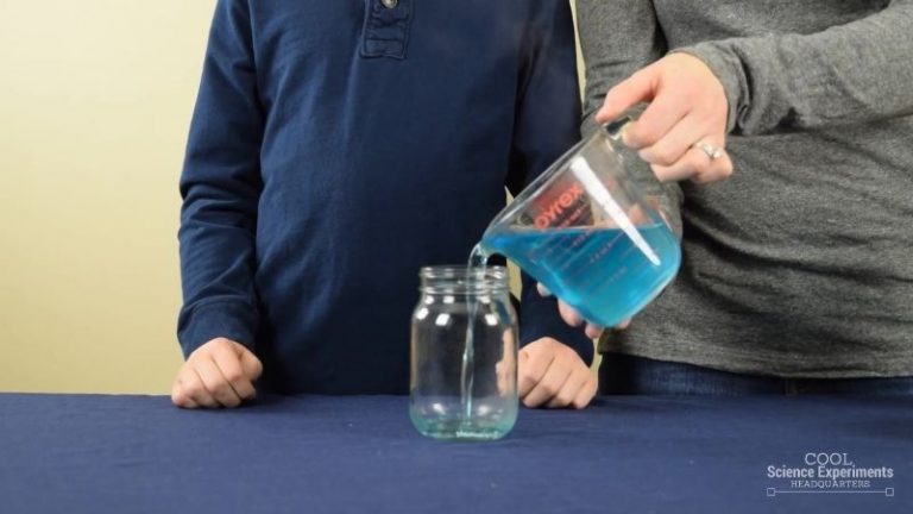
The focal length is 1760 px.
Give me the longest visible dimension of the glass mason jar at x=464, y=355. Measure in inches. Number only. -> 5.2
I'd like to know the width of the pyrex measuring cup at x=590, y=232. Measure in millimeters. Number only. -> 118
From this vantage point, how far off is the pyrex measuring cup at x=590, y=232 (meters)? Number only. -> 1.259
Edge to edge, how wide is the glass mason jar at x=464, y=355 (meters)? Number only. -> 0.081
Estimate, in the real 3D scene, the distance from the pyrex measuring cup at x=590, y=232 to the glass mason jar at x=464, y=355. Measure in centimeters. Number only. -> 16.4
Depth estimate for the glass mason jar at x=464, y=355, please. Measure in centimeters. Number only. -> 136.0
